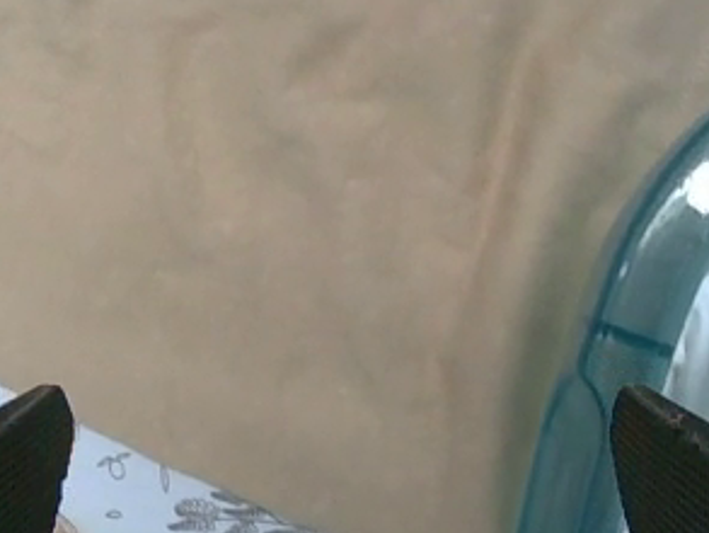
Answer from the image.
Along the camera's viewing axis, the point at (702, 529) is 11.1 cm out.
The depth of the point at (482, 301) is 26.4 cm.
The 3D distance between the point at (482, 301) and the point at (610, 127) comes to 5.9 cm.
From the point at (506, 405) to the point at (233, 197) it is 9.6 cm.
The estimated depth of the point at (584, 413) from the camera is 18.2 cm.
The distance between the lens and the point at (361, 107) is 26.6 cm.
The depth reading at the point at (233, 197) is 27.0 cm.
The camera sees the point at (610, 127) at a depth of 25.9 cm.
